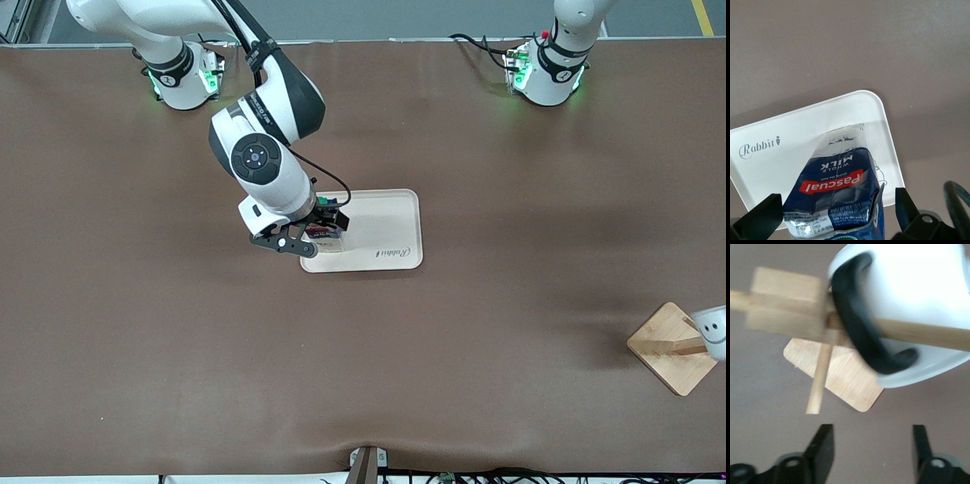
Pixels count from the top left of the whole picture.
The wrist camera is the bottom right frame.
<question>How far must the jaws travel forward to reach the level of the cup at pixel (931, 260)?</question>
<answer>Counting only the direction the gripper points, the cup at pixel (931, 260) is ahead of the jaw tips by 0.7 centimeters.</answer>
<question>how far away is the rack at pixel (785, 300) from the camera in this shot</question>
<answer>The scene depth at the rack at pixel (785, 300) is 11.0 centimeters.</answer>
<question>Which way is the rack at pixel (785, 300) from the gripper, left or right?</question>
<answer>Aligning the TCP with the rack at pixel (785, 300) requires a shift to the left.</answer>
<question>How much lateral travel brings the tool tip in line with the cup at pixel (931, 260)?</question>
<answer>Measured sideways from the fingers, the position of the cup at pixel (931, 260) is 3.4 centimeters right.</answer>
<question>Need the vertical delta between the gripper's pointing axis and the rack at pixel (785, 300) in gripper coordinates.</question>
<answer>Measured in the wrist cam image, the rack at pixel (785, 300)'s vertical distance from the end effector's aim line is 8.3 centimeters up.</answer>
